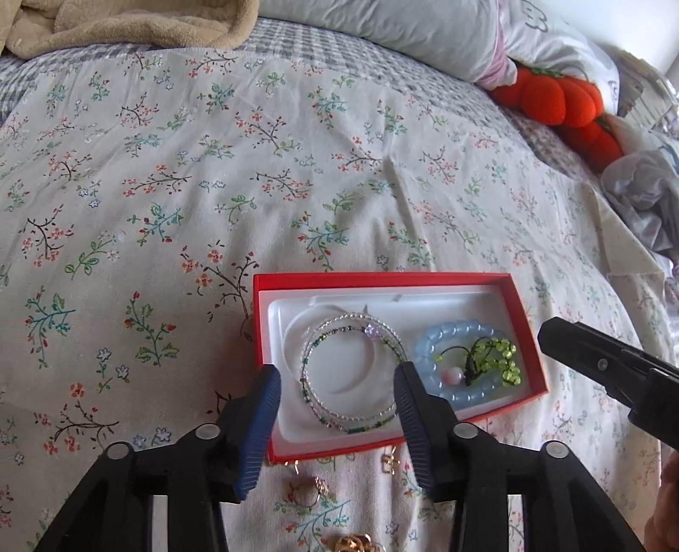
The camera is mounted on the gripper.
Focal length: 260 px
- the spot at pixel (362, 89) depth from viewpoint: 34.0 cm
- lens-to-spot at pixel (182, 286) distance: 19.1 cm
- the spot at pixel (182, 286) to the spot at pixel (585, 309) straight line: 44.6 cm
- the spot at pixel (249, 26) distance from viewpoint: 29.7 cm
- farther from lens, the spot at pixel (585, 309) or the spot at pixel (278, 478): the spot at pixel (585, 309)
